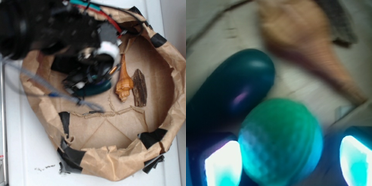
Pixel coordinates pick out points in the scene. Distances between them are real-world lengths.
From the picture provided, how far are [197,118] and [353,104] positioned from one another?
0.117 metres

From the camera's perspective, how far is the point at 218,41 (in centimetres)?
9.2

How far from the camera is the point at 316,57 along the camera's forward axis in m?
0.092

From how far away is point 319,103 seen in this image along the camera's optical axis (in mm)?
98

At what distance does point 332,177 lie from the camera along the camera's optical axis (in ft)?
0.311

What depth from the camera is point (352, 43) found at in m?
0.100

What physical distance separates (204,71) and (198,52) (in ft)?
0.046

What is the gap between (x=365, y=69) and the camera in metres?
0.100

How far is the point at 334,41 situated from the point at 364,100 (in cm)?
5.4

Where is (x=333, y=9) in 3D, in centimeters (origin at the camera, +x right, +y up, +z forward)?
(4.5, 6.9, 10.0)

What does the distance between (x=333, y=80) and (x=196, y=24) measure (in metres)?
0.110

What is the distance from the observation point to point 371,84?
0.329 feet

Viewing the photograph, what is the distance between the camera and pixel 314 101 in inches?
3.86

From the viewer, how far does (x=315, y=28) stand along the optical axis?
91 millimetres

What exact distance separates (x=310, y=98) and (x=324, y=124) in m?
0.024

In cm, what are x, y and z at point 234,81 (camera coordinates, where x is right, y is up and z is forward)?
(-2.8, 0.7, 8.2)

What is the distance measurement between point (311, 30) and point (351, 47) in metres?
0.038

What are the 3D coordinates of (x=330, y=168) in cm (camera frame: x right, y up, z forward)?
(4.0, -5.9, 9.5)
